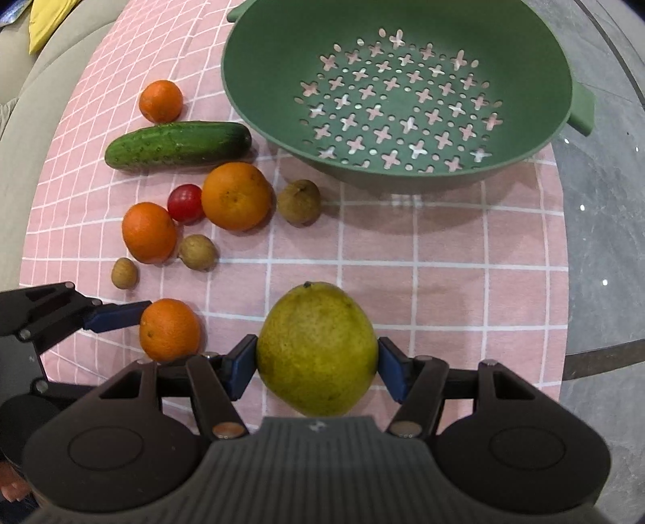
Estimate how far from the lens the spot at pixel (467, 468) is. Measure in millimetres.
About 43 millimetres
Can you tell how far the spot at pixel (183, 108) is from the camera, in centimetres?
About 23.4 centimetres
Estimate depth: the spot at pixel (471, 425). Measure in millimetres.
About 55 millimetres
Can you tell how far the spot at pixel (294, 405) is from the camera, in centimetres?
About 12.0 centimetres
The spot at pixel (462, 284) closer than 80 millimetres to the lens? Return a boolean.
False
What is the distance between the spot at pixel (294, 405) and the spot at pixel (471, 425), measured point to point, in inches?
About 3.2 inches
